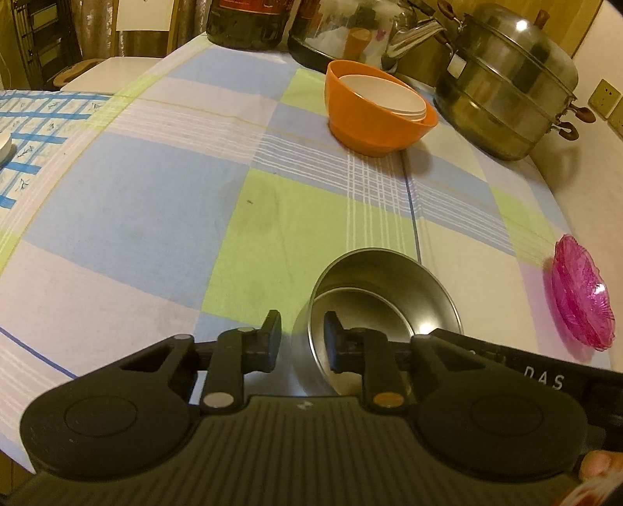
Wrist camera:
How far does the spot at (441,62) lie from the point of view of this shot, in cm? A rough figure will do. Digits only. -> 54
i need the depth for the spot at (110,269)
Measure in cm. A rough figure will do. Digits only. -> 18
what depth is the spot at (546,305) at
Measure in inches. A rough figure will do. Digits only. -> 11
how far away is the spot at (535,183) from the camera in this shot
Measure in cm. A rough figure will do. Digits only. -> 48
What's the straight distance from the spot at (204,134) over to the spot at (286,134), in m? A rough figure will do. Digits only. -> 0.09
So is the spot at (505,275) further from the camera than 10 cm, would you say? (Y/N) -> Y
